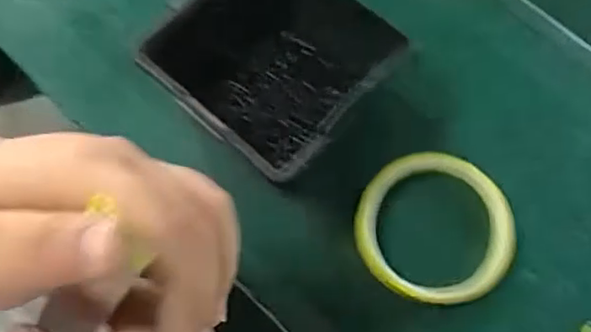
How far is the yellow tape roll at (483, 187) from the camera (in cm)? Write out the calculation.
Edge pixels: (353, 229), (516, 229)
True span ≈ 9.5 cm
Apparent span = 516 - 353 = 163 px
Focal length ≈ 600 px
Depth = focal length * true span / apparent span = 600 * 9.5 / 163 = 35.0 cm
